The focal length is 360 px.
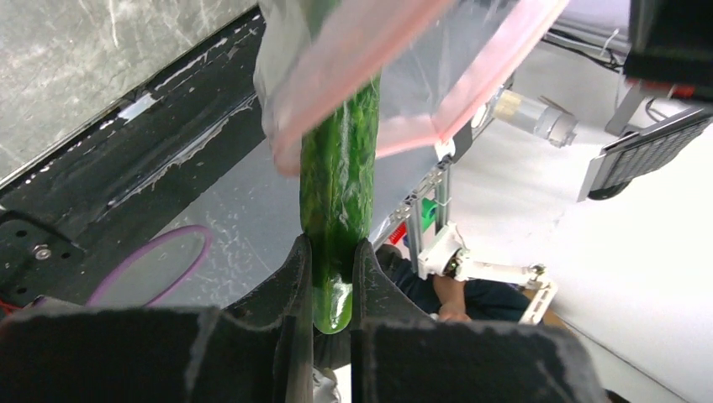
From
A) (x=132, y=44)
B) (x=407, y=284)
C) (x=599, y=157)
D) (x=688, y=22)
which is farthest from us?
(x=407, y=284)

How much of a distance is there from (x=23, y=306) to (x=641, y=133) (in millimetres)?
777

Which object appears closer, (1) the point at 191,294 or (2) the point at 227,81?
(2) the point at 227,81

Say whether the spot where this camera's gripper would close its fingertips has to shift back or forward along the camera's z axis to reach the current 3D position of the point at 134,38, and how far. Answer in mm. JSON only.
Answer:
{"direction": "forward", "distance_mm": 124}

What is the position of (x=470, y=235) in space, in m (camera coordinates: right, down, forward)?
(0.678, 0.187, 2.141)

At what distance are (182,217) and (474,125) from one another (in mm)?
678

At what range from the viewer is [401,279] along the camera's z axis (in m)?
1.145

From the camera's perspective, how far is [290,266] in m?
0.105

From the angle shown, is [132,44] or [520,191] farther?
[520,191]

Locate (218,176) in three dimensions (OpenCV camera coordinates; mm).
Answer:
(-148, -29, 390)

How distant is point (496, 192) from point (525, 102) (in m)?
0.932

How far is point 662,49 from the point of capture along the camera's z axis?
116mm

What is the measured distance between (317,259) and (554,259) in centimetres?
193.7

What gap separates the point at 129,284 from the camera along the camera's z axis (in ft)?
1.233

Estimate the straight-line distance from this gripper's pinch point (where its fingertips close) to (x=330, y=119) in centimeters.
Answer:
5.4

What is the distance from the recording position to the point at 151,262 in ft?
1.257

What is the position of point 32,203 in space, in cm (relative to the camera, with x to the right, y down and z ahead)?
(-25.0, 0.0, 27.7)

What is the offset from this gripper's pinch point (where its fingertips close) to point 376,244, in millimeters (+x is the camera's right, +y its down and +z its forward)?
(52, 74, 662)

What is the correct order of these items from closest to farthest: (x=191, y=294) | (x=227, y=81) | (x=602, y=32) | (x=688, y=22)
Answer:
(x=688, y=22) → (x=227, y=81) → (x=191, y=294) → (x=602, y=32)

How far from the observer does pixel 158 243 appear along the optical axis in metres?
0.379

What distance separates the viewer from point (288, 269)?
0.344ft

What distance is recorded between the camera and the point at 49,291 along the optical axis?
317mm

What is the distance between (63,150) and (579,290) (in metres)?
2.106

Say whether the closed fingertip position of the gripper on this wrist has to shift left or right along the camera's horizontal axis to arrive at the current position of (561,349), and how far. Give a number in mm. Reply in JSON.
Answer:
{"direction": "right", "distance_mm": 24}

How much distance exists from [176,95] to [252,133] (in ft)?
0.303

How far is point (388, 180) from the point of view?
2.273 feet

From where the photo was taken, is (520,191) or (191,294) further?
(520,191)
